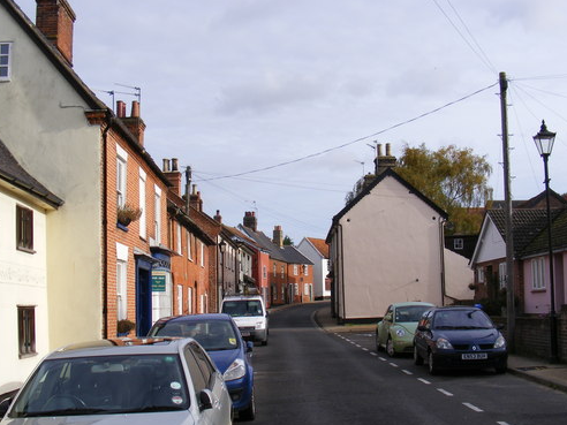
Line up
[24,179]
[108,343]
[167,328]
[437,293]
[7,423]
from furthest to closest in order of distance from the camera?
[437,293]
[24,179]
[167,328]
[108,343]
[7,423]

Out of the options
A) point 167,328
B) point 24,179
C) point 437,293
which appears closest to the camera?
point 167,328

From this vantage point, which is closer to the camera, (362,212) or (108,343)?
(108,343)

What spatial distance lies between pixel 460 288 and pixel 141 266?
1286 inches

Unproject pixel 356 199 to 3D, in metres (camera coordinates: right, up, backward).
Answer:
(4.47, 0.77, -43.43)

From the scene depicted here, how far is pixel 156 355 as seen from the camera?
625 cm

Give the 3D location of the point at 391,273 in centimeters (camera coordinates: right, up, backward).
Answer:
(655, -372, -4315)

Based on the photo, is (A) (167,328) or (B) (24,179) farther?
(B) (24,179)

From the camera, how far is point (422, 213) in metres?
43.5

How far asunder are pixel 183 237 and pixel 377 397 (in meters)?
20.6

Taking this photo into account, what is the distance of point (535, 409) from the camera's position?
36.0 feet

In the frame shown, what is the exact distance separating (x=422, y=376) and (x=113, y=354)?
10.8 m

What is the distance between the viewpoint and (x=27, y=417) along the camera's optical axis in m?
5.61

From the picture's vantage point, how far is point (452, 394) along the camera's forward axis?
1275 cm

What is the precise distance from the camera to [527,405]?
37.2 ft

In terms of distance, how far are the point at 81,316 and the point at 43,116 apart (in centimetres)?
471

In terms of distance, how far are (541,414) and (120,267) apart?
10.9 metres

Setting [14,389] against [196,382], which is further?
[14,389]

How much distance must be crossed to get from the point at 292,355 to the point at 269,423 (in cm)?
1226

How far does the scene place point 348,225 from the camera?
43.5 m

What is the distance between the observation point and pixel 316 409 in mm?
11177

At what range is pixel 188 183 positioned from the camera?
3533 centimetres

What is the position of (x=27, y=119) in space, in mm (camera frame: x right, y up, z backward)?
(-5954, 2168, -16247)
